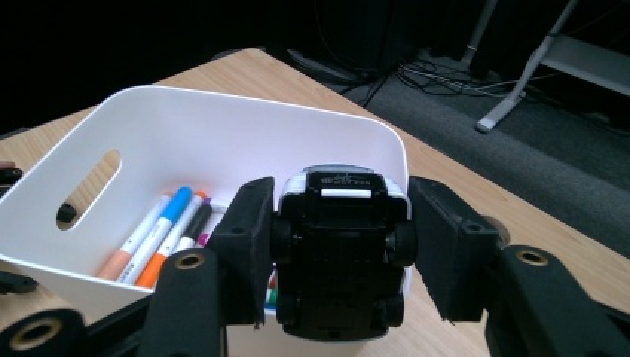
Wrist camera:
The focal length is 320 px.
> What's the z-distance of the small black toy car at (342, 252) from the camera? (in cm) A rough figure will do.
9 centimetres
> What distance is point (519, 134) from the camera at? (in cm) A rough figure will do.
165 centimetres
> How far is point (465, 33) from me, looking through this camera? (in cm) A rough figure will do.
203 centimetres
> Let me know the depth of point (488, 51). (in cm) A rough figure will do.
190 centimetres
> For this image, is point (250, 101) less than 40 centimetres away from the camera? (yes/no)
Yes
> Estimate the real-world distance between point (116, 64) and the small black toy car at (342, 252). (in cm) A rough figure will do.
167 centimetres
